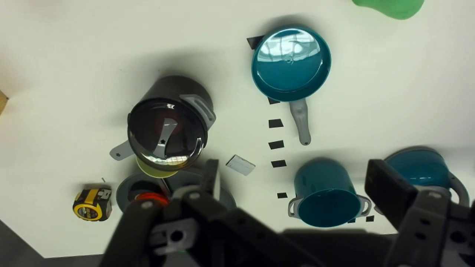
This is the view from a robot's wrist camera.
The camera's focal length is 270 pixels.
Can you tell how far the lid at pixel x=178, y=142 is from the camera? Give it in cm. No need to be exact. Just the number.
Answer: 41
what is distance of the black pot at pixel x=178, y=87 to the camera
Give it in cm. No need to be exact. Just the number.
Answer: 39
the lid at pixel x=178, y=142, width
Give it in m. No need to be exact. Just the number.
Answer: 0.12
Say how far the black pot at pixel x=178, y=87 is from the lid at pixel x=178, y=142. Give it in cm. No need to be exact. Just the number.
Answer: 8
